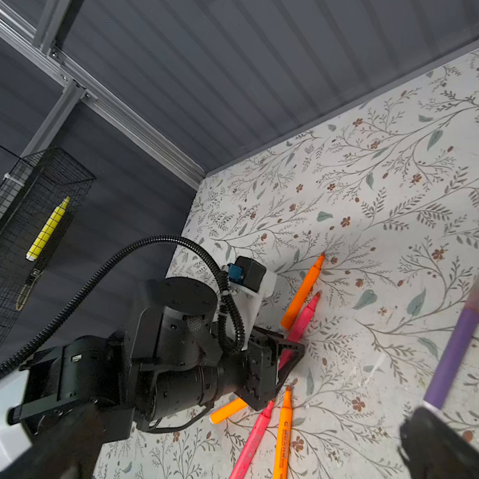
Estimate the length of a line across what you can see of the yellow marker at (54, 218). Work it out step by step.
Real size ≈ 12.4 cm
Opposite edges: (29, 260), (68, 196)
Size in pixels = √((68 − 29)² + (260 − 196)²) = 75 px
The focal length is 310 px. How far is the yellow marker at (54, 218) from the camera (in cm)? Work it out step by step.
Distance from the camera = focal length × real size ÷ size in pixels = 310 × 12.4 ÷ 75 = 51.3 cm
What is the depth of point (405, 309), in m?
0.356
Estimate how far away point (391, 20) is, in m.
0.490
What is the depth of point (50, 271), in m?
0.682
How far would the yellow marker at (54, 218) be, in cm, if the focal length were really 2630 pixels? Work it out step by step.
Distance from the camera = focal length × real size ÷ size in pixels = 2630 × 12.4 ÷ 75 = 434.8 cm
